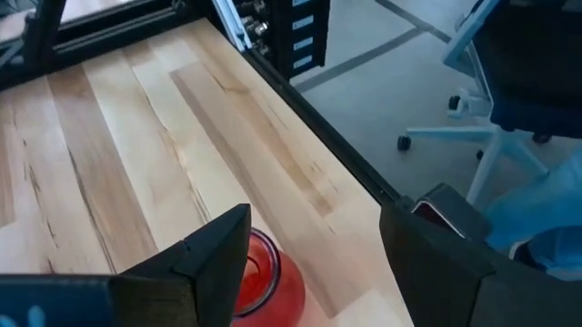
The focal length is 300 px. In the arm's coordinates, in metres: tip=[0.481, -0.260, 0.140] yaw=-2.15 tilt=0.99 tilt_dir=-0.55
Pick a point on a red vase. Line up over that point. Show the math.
Red vase: at (264, 277)
Going straight down, the gripper lands at: (316, 304)
Error right in the picture ≈ -0.026 m
Error up in the picture ≈ -0.008 m, ignoring height (the point only appears above the landing spot because of the viewpoint)
Picture right, in the arm's axes = (cos(yaw), sin(yaw)) = (cos(-2.15), sin(-2.15)) = (-0.547, -0.837)
Picture up, in the arm's axes = (-sin(yaw), cos(yaw)) = (0.837, -0.547)
Move = error right × picture right + error up × picture up = -0.026 × (-0.547, -0.837) + (-0.008) × (0.837, -0.547) = (0.008, 0.026) m
Target = tip + move = (0.481, -0.260) + (0.008, 0.026) = (0.489, -0.234) m
Distance to move = √(0.008² + 0.026²) = 0.027 m
Already lined up (within 0.02 m)? 0.027 ≥ 0.02, so no
